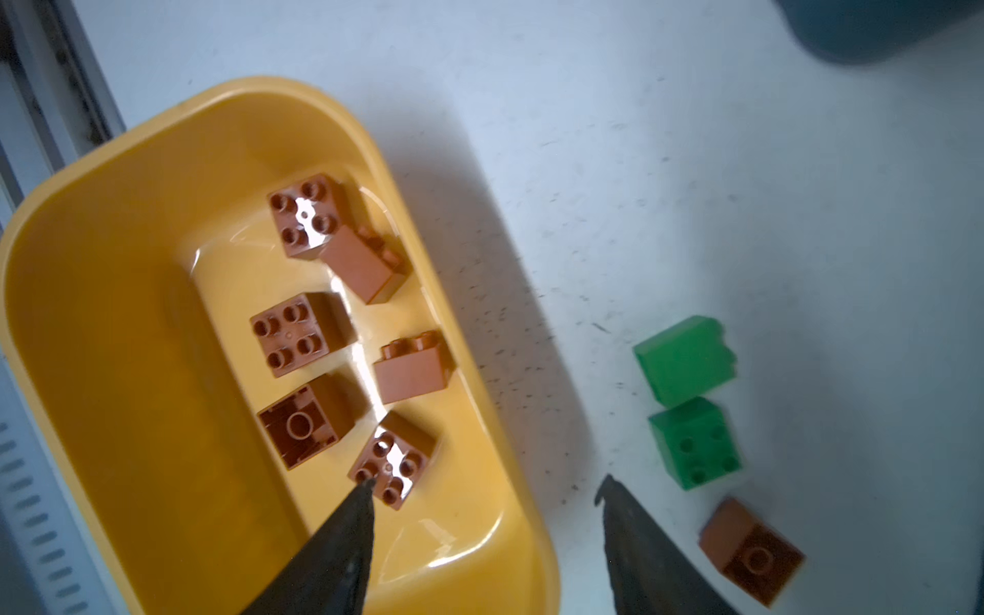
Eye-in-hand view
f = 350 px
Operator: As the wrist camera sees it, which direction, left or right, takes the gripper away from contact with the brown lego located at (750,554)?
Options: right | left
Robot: left
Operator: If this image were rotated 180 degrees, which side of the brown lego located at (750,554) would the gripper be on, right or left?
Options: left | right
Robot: right
